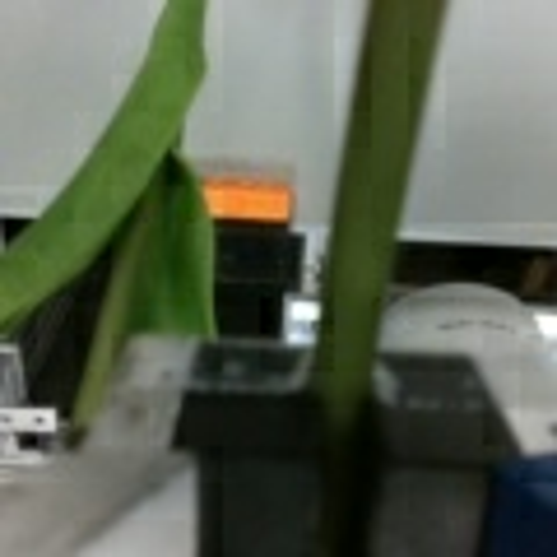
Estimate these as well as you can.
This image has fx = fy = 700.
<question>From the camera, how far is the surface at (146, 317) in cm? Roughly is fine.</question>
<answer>12 cm</answer>
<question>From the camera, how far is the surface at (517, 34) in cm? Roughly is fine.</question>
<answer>32 cm</answer>
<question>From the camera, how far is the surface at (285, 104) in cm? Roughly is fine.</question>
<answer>33 cm</answer>
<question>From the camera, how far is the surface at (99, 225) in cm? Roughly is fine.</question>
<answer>11 cm</answer>
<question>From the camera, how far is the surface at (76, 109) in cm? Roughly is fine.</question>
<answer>33 cm</answer>
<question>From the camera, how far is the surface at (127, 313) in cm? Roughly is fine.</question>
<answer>12 cm</answer>
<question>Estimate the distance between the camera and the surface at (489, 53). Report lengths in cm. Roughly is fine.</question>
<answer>32 cm</answer>
